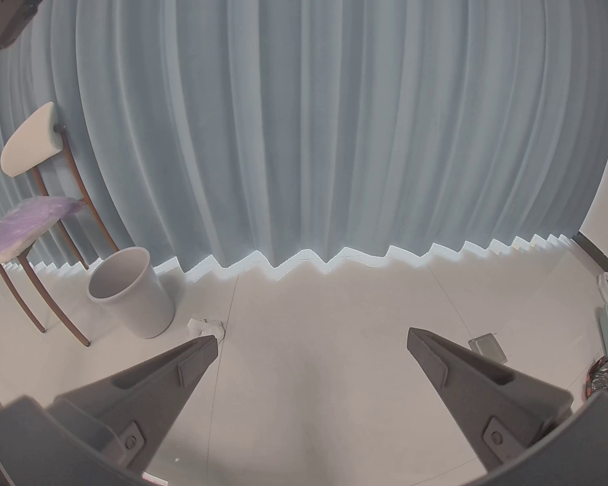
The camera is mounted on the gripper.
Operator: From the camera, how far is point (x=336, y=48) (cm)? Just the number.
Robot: 38.2
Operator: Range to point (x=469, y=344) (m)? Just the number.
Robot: 0.491
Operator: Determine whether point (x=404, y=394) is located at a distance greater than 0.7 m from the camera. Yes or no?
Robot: no
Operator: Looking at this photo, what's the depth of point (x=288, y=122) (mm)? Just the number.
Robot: 519
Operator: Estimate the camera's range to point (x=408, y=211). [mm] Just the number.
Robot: 691
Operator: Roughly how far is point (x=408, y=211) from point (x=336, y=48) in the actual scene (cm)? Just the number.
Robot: 55.9
